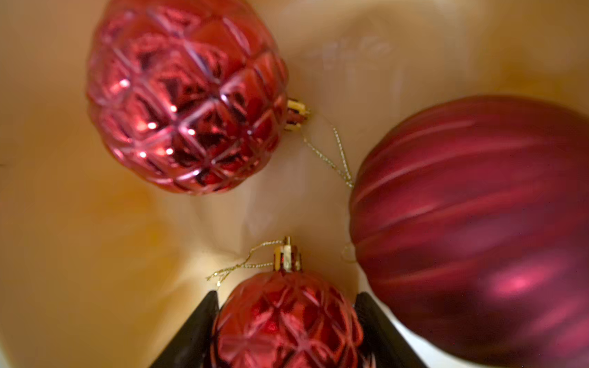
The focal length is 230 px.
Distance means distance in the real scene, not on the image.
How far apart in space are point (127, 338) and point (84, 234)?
41 millimetres

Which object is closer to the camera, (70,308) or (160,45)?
(160,45)

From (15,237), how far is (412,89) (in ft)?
0.448

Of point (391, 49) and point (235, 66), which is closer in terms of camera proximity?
point (235, 66)

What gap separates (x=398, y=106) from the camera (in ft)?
0.282

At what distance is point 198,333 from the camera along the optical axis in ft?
0.216

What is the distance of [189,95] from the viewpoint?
0.052 m

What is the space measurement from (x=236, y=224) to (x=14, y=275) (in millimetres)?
71

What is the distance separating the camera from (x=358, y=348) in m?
0.067

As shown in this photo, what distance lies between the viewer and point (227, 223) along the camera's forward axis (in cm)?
11.3

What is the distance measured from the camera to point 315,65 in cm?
8.9

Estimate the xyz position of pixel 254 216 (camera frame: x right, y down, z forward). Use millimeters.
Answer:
(-19, 14, 110)

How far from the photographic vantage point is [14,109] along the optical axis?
2.46 inches

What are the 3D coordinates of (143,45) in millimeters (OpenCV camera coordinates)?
(-34, -29, 50)

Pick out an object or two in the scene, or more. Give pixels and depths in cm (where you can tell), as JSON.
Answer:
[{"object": "ribbed bauble", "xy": [489, 236]}, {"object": "lattice bauble", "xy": [288, 329], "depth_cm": 6.1}]

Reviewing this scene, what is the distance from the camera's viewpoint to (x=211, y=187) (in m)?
0.068

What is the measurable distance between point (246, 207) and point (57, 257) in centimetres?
6.7
